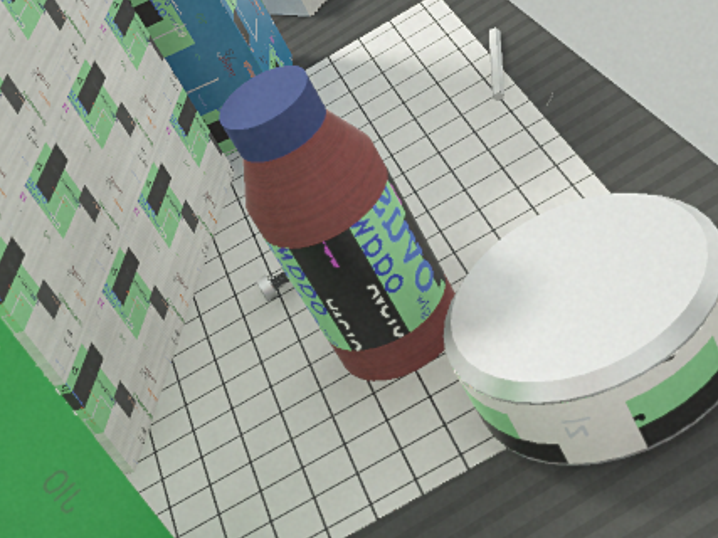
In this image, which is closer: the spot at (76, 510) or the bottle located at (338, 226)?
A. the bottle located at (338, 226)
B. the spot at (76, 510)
B
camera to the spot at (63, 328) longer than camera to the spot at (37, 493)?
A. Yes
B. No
A
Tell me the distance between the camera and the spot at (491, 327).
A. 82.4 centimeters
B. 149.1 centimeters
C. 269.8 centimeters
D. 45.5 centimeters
D
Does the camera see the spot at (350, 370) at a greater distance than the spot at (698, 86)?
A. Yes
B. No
B
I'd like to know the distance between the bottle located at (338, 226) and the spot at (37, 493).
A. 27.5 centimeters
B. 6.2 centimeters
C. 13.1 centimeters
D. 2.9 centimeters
C
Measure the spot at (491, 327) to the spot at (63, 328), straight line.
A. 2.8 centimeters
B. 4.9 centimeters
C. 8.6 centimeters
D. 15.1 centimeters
D
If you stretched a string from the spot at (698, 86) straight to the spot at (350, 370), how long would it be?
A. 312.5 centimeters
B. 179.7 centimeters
B
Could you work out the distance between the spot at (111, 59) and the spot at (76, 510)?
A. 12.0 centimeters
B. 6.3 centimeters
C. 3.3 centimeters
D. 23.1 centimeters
D
